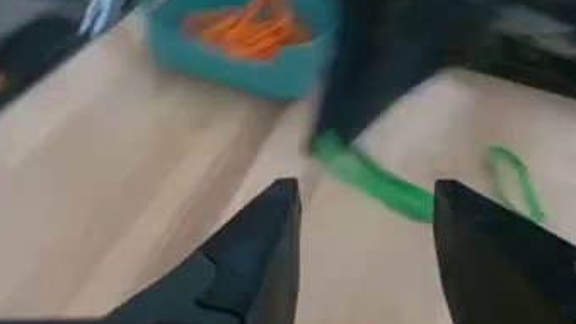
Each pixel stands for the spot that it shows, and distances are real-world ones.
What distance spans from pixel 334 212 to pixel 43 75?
0.842 feet

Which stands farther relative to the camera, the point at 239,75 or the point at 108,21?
the point at 108,21

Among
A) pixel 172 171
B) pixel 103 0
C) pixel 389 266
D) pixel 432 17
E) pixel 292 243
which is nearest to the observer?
pixel 292 243

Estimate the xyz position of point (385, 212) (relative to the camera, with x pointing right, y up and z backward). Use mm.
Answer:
(65, -33, -369)

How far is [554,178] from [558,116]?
0.080m

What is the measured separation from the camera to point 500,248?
7.8cm

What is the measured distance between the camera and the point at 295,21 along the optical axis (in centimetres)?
47.1

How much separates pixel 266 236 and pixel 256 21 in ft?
1.334

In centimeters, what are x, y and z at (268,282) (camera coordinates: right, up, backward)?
(-0.2, -1.6, -7.5)

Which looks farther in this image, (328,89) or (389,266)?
(389,266)

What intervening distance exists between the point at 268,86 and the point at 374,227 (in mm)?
140

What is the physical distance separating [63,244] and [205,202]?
8.5 cm

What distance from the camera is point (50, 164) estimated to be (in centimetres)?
37.6

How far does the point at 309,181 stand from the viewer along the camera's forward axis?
15.12 inches

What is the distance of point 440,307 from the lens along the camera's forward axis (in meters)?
0.321

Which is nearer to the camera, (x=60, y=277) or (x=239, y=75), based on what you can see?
(x=60, y=277)

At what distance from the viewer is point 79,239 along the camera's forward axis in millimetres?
336

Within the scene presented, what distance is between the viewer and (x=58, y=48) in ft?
1.537

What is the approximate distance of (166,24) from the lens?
1.541 feet

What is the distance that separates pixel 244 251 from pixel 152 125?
35.0 cm

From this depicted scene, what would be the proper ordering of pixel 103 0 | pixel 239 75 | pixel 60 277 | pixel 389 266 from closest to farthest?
pixel 60 277
pixel 389 266
pixel 239 75
pixel 103 0

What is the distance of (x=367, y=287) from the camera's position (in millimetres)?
327

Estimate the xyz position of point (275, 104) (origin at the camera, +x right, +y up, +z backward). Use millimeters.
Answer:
(-10, 46, -441)
